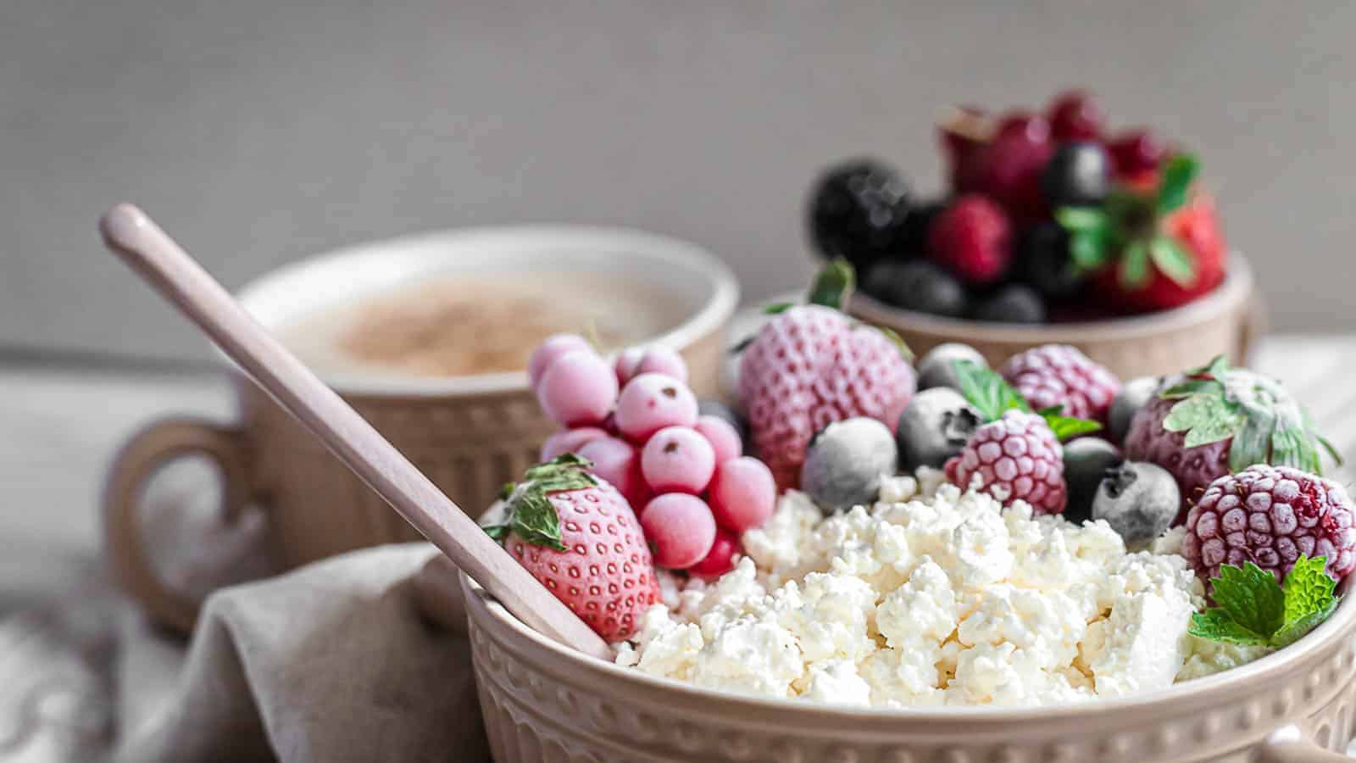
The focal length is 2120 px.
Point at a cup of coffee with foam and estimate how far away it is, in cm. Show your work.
Pixel: (419, 377)
Endpoints: (105, 524), (696, 247)
Size in the image = √((696 − 105)² + (524 − 247)²) = 653 px
Physical size ≈ 13.5 cm
Depth = focal length × physical size / size in the image = 2120 × 13.5 / 653 = 43.8 cm
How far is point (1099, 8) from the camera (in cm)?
58.9
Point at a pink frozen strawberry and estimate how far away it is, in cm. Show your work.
Pixel: (818, 375)
Endpoints: (758, 453), (851, 269)
Size in the image = √((851 − 758)² + (453 − 269)²) = 206 px
Physical size ≈ 3.3 cm
Depth = focal length × physical size / size in the image = 2120 × 3.3 / 206 = 34.0 cm
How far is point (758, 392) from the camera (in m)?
0.338
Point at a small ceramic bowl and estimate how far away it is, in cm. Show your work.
Pixel: (1102, 338)
Endpoints: (853, 314), (1256, 330)
Size in the image = √((1256 − 853)² + (330 − 314)²) = 403 px
Physical size ≈ 8.3 cm
Depth = focal length × physical size / size in the image = 2120 × 8.3 / 403 = 43.7 cm
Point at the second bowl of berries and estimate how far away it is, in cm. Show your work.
Pixel: (1043, 242)
Endpoints: (811, 209), (1251, 275)
Size in the image = √((1251 − 811)² + (275 − 209)²) = 445 px
Physical size ≈ 9.4 cm
Depth = focal length × physical size / size in the image = 2120 × 9.4 / 445 = 44.8 cm
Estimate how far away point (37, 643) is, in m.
0.429
